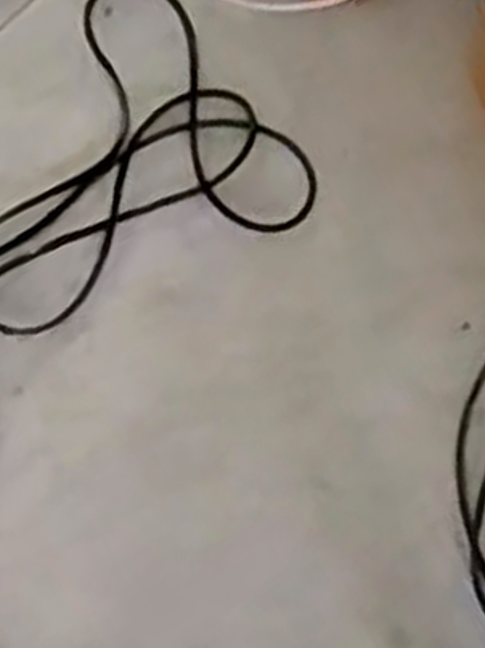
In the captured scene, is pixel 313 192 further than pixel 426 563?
Yes

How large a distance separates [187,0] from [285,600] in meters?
0.716

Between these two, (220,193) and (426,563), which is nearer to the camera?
(426,563)

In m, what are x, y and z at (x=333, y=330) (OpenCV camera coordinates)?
(0.099, 0.007, 1.379)

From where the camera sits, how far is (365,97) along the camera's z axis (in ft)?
4.796

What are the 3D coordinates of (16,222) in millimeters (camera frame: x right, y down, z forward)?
(-253, -114, 1384)

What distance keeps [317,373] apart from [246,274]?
0.137 meters

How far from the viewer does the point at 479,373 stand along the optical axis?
53.68 inches

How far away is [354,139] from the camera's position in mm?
1450

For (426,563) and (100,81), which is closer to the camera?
(426,563)

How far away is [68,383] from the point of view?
1.341 metres

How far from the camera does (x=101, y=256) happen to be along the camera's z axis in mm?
1383

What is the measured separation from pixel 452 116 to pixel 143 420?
1.657 ft

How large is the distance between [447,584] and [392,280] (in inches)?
13.17

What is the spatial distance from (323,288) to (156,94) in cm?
30.6

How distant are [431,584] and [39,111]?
0.685 meters

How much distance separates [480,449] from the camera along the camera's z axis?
52.60 inches

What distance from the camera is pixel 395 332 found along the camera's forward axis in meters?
1.380

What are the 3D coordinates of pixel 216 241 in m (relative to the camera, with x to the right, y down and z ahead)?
(-0.030, -0.093, 1.407)

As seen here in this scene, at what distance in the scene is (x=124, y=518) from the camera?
1315 millimetres

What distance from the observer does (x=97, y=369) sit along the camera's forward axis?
1352 millimetres
